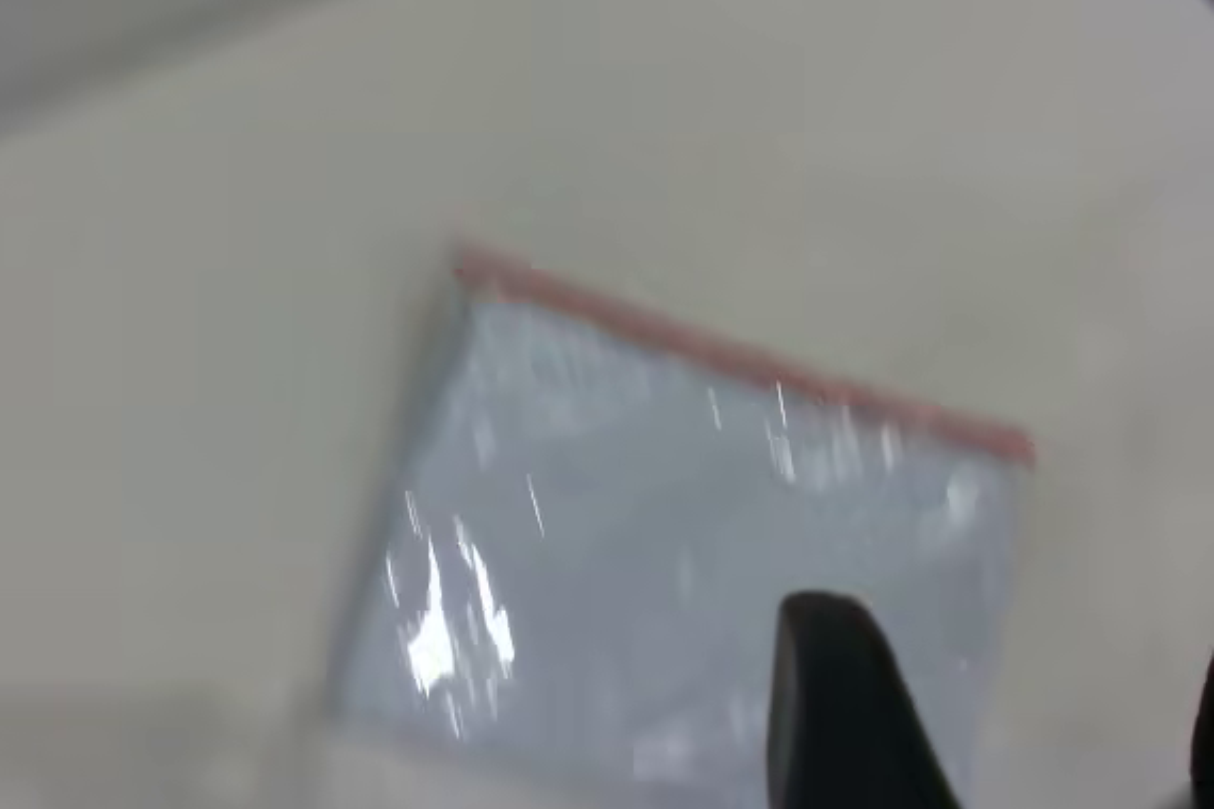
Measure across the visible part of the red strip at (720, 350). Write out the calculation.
Physical span ≈ 32.1 cm
Endpoints: (456, 262), (1033, 455)
Span in the image = √((1033 - 456)² + (455 - 262)²) = 608 px
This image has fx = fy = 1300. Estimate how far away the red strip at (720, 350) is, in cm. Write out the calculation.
Depth = focal length · physical span / span in the image = 1300 · 32.1 / 608 = 68.6 cm
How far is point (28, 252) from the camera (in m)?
0.592
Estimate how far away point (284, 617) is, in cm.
57.5
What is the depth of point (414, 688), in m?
0.581
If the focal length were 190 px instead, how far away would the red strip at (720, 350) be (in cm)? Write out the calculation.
Depth = focal length · physical span / span in the image = 190 · 32.1 / 608 = 10.0 cm
